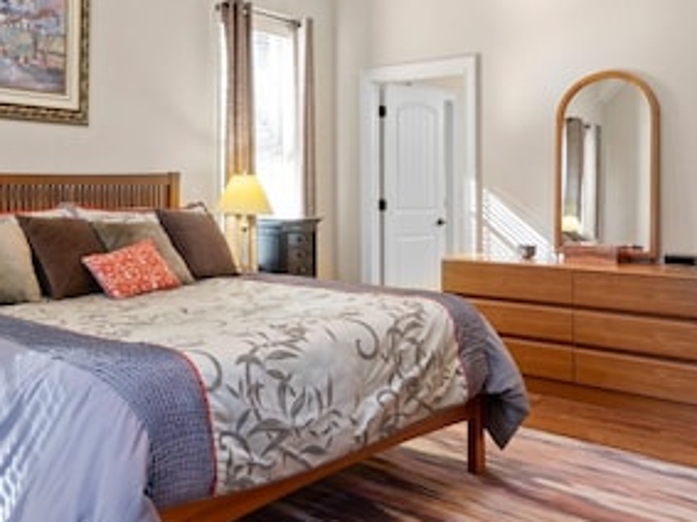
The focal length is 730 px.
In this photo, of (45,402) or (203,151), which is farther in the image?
(203,151)

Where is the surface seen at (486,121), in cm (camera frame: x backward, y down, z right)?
(-535, -100, 93)

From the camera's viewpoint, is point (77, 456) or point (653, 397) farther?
point (653, 397)

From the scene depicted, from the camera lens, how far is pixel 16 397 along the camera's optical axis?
1897 millimetres

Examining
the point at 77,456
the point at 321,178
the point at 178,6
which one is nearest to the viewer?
the point at 77,456

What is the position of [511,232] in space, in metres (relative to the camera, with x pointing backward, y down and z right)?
(-5.35, -0.22, 1.08)

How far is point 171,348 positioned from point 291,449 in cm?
47

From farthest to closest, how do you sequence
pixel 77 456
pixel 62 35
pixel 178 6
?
1. pixel 178 6
2. pixel 62 35
3. pixel 77 456

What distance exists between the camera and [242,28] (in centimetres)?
489

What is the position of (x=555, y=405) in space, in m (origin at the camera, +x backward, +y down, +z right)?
(-4.39, 0.78, 1.10)

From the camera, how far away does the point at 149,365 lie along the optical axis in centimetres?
191

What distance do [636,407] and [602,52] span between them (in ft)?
7.09

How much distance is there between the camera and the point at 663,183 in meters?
4.77

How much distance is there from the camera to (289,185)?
18.5ft

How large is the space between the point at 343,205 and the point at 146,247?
9.34 ft

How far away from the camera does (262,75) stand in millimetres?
5406

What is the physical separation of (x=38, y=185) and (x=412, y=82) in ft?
10.6

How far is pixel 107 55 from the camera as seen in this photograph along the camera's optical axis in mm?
4143

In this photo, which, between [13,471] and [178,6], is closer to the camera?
[13,471]

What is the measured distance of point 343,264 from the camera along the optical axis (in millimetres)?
6088

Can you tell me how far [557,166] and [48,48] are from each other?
333cm

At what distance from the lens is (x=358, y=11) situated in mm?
5805

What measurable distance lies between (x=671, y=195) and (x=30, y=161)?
148 inches
